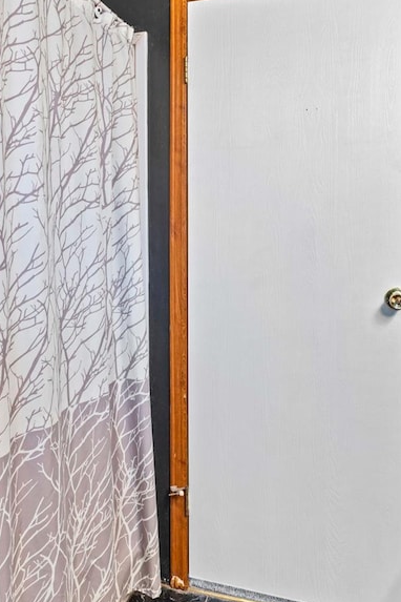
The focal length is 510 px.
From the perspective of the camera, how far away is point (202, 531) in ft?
6.11

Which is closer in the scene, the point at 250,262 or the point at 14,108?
the point at 14,108

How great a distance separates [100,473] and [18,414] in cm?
47

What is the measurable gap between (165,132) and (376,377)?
1056 mm

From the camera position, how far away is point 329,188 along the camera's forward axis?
161 centimetres

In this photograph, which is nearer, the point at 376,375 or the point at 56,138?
the point at 56,138

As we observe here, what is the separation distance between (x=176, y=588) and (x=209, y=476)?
40 cm

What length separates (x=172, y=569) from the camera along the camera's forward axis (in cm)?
189

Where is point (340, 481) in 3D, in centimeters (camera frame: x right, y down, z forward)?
(44, 55, 172)

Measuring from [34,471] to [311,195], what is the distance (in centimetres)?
111

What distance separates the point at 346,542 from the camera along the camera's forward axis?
174 centimetres

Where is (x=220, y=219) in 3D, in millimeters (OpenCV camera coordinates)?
(68, -282, 1710)

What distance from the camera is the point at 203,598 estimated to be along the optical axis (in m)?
1.85

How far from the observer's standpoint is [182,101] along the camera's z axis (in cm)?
168

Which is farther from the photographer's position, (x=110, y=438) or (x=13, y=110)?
(x=110, y=438)

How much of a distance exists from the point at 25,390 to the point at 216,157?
0.97 m

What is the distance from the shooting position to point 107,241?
1.54 metres

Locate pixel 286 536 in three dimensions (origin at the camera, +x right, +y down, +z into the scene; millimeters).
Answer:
(272, 749, 1789)

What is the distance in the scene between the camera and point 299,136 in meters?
1.61

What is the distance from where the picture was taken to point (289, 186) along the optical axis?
64.5 inches

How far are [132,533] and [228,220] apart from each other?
107cm
